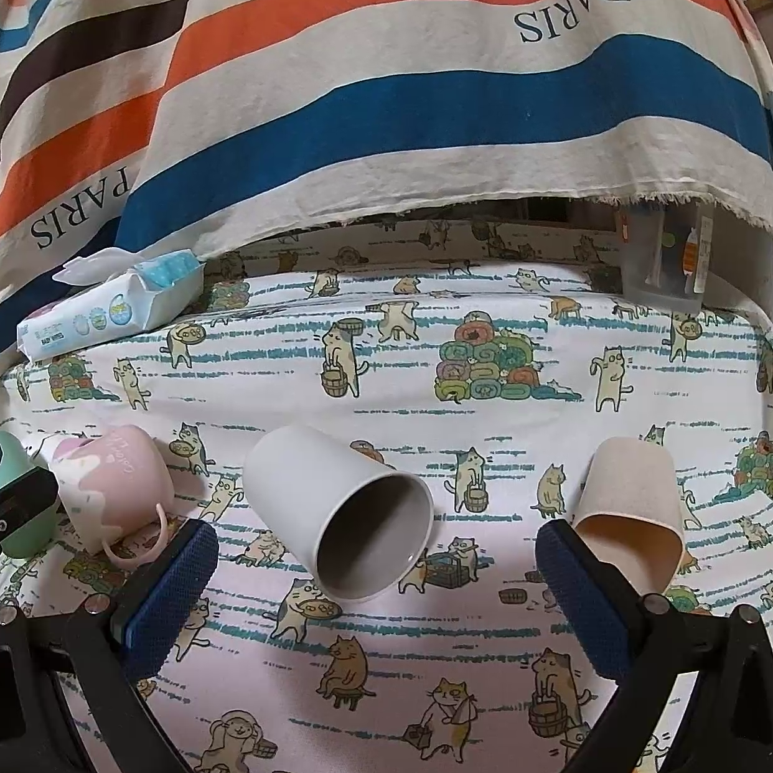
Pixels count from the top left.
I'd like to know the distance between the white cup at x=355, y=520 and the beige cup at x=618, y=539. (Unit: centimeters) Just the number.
19.2
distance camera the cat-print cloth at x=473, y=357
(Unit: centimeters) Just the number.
25.3
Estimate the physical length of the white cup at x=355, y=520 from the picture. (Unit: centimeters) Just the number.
12.7
